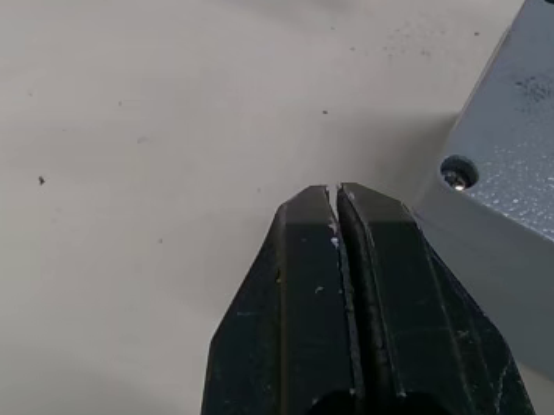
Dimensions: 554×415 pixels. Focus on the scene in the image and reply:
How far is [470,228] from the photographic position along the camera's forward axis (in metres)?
0.13

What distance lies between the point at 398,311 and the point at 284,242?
17 mm

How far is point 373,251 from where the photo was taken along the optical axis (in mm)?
73

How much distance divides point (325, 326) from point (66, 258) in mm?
119

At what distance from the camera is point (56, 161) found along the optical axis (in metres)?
0.18

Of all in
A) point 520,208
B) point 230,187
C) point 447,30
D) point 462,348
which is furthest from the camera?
point 447,30

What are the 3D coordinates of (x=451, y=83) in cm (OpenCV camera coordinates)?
(6.0, -4.2, 20.6)

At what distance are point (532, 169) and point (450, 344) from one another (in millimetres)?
75

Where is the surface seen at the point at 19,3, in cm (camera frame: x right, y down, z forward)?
(-9.2, -7.2, 21.1)

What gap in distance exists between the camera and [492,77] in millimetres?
136

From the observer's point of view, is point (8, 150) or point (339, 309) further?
point (8, 150)

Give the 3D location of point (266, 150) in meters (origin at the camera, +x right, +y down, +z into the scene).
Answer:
(-0.003, -0.018, 0.188)

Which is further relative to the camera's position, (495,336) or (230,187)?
(230,187)

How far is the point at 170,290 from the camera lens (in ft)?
0.54

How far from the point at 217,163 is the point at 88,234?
0.140 feet

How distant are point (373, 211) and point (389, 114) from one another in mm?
123

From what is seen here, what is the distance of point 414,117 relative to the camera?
198 millimetres

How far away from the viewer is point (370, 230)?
0.08m

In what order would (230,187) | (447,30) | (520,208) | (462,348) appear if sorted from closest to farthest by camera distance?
(462,348) < (520,208) < (230,187) < (447,30)

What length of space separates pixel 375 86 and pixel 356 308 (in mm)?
144

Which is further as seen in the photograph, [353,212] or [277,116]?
[277,116]

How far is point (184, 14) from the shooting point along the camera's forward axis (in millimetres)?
213

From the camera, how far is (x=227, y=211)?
6.98 inches
